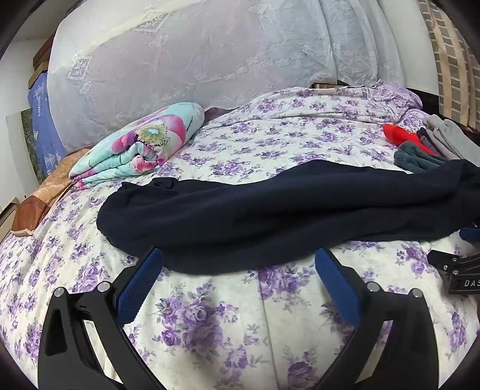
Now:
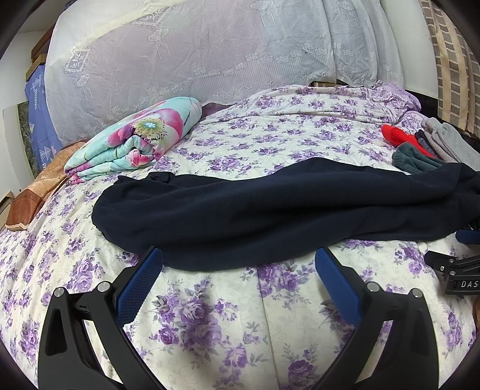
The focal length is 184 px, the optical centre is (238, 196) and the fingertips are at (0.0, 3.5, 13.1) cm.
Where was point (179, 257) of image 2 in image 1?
[182, 261]
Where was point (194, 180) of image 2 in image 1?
[197, 185]
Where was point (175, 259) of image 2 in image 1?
[178, 263]
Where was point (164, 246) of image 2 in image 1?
[167, 250]
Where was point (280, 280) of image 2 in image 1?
[280, 283]
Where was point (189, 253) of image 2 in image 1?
[194, 258]
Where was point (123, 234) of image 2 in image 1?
[127, 239]
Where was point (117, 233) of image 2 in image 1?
[121, 238]
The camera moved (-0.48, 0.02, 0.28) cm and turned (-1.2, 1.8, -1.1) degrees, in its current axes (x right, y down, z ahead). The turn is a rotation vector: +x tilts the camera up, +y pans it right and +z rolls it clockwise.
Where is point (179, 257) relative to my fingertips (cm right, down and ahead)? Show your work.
Match in image 1: (182, 261)
Lens distortion: small
With the camera's turn undone = (182, 261) rotated by (1.2, -1.8, 1.1) degrees = (175, 256)
Shift in x = 175 - 179 = -4 px, too small to triangulate
Depth ≈ 16.0 cm
Right of the camera ≈ -5.5 cm
Down from the camera ≈ 5.7 cm
Offset = (right, down, depth) - fingertips = (-5.5, 5.7, 16.0) - (0.0, 3.5, 13.1) = (-5.5, 2.2, 2.9) cm
Between the fingers? no
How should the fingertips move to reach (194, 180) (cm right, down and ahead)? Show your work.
Match in image 1: (197, 185)
Lens distortion: small
With the camera's turn undone = (197, 185) rotated by (1.2, -1.8, 1.1) degrees = (191, 180)
Shift in x = 191 - 194 = -3 px, too small to triangulate
Depth ≈ 28.9 cm
Right of the camera = (x - centre x) · depth / focal length = (194 - 238) · 28.9 / 184 = -6.9 cm
Down from the camera = (y - centre y) · depth / focal length = (180 - 196) · 28.9 / 184 = -2.5 cm
Offset = (right, down, depth) - fingertips = (-6.9, -2.5, 28.9) - (0.0, 3.5, 13.1) = (-6.9, -6.0, 15.8) cm
Between the fingers? no
